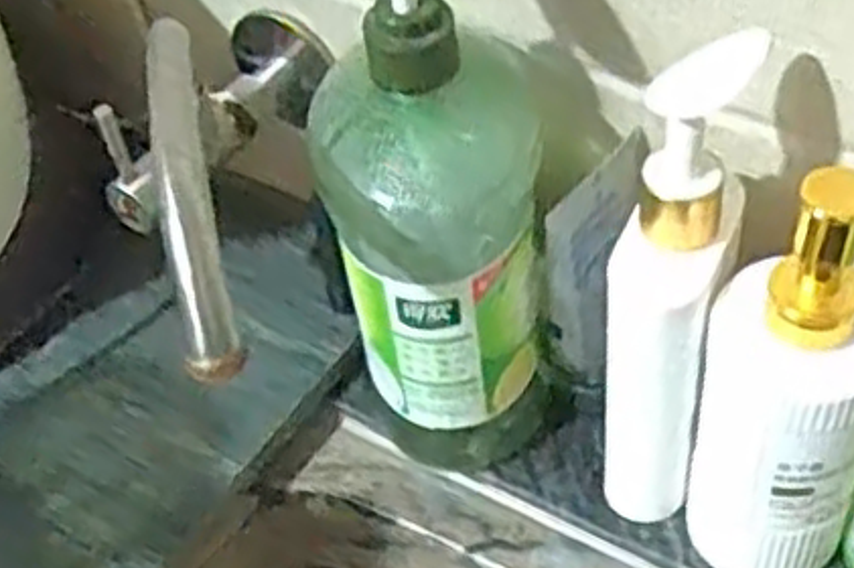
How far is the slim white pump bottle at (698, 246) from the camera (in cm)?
51.4
